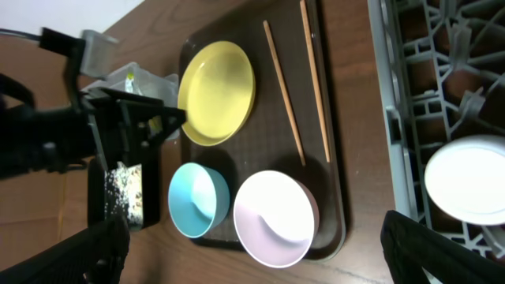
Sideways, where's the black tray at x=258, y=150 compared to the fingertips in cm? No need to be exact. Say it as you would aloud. right by one centimetre
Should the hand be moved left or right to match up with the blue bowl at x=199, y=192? left
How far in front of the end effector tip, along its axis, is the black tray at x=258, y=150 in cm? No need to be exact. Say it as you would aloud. twenty-nine centimetres
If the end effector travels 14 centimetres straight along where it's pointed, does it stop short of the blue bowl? yes
